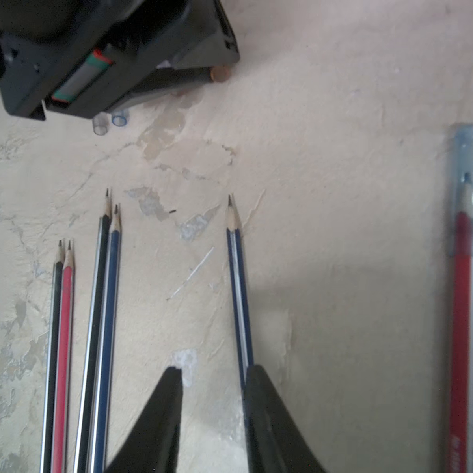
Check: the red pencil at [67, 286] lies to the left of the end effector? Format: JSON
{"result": true}

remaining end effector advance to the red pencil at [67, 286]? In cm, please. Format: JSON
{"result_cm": 8.5}

